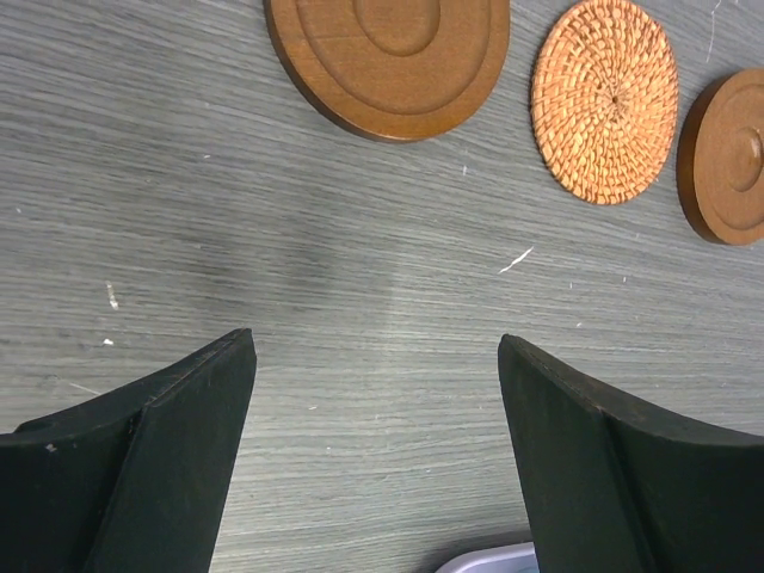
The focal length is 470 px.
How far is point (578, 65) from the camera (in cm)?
23.7
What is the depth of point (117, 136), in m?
0.166
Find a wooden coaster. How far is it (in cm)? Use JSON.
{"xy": [399, 71], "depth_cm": 19.6}
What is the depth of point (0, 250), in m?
0.157
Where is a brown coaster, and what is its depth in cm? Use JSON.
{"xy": [720, 158], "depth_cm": 28.7}
